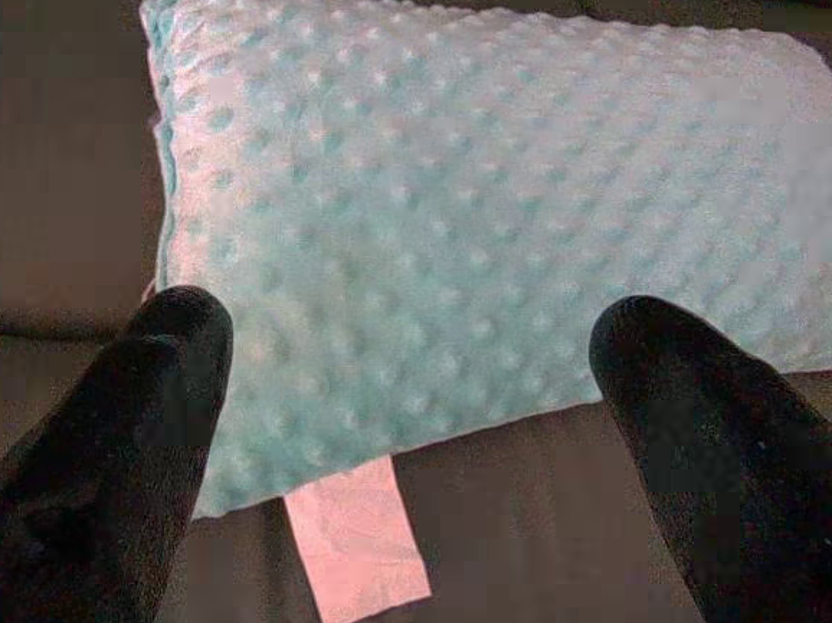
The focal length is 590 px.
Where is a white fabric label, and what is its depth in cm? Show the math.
Position in the image: (359, 546)
Endpoints: (303, 562), (409, 526)
Span in the image = √((409 − 303)² + (562 − 526)²) = 112 px
Actual span ≈ 4.6 cm
Distance = focal length × actual span / span in the image = 590 × 4.6 / 112 = 24.2 cm
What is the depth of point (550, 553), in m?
0.277
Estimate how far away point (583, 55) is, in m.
0.283
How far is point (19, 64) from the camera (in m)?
0.307
